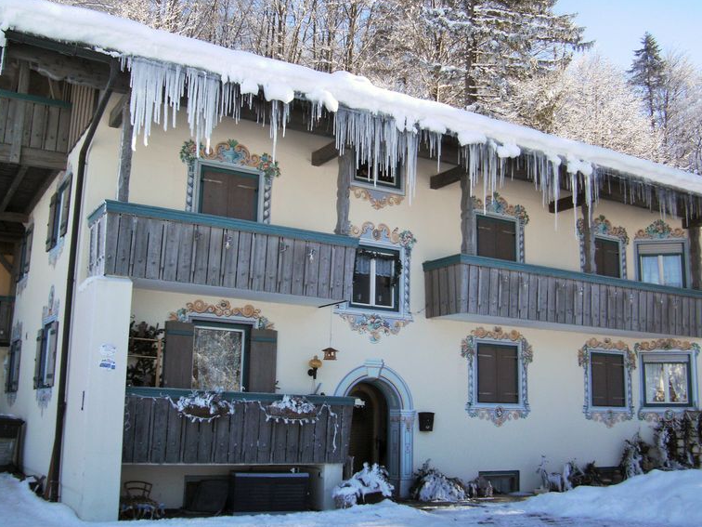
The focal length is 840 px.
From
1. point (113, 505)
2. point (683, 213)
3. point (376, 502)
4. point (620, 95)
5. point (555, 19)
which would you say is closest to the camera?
point (113, 505)

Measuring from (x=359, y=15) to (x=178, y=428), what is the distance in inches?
782

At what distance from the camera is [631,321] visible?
53.4 feet

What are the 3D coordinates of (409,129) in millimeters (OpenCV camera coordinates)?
(925, -2099, 13178)

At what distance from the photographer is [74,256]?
12480 mm

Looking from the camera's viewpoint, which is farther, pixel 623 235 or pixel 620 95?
pixel 620 95

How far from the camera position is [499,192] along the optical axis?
16311 mm

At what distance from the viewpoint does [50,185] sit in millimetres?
14998

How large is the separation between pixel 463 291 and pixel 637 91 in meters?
27.3

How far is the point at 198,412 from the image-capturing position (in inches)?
456

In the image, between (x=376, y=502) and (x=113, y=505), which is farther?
(x=376, y=502)

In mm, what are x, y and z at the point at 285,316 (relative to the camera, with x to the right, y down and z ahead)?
(-1060, 857, 13590)

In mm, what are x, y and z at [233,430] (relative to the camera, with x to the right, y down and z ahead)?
(-1666, 2370, 11905)

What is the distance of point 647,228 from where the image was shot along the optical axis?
59.6 feet

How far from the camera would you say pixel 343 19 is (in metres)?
28.2

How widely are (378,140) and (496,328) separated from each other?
4.79 meters

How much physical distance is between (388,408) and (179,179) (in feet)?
17.4

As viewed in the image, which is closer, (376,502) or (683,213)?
(376,502)

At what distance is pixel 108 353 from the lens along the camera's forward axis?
10867 millimetres

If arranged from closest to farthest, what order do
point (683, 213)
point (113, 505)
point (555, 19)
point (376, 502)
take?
point (113, 505) → point (376, 502) → point (683, 213) → point (555, 19)

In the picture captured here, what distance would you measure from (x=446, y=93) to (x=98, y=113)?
1741cm

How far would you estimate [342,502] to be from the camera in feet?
39.9

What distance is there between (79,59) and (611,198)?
1071 cm
